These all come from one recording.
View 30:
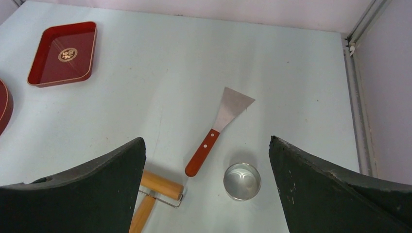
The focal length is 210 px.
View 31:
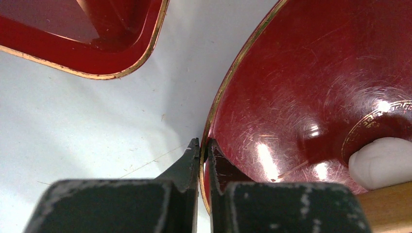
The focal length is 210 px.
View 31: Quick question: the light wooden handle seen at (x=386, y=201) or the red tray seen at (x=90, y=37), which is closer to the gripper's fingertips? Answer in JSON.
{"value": "red tray"}
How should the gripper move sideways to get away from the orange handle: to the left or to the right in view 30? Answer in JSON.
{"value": "right"}
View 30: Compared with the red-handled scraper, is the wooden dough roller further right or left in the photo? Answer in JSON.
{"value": "left"}
